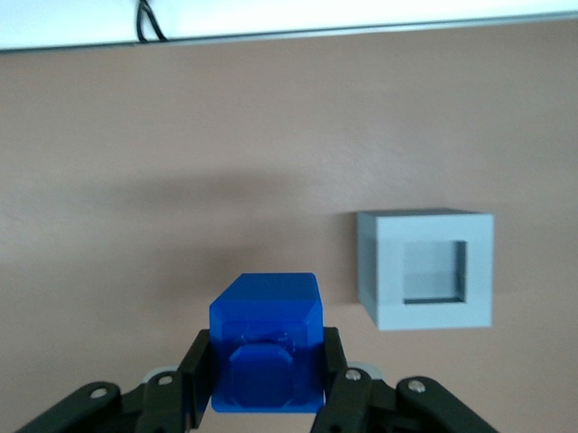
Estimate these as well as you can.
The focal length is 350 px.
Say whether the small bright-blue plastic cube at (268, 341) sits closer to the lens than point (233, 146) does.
Yep.
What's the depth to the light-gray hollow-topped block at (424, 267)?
27.7 centimeters.
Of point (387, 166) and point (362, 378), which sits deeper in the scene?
Point (387, 166).
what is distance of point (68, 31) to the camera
33.6 centimeters.
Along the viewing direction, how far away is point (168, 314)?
34.5 centimeters.
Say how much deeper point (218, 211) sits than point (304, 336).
21.1 centimeters.
